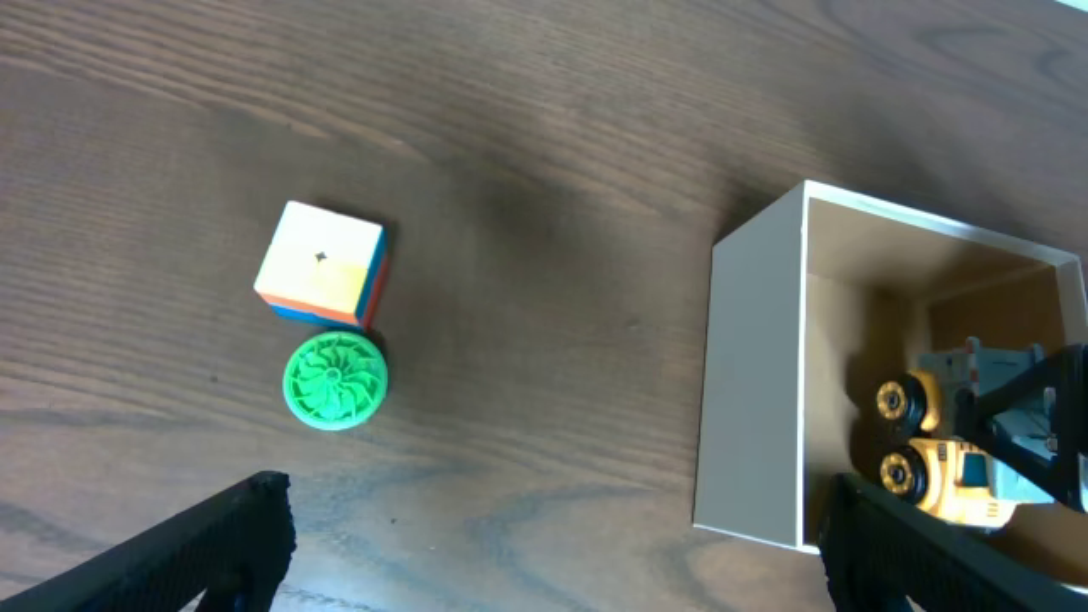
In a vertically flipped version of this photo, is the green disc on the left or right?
left
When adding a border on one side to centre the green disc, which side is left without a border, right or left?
right
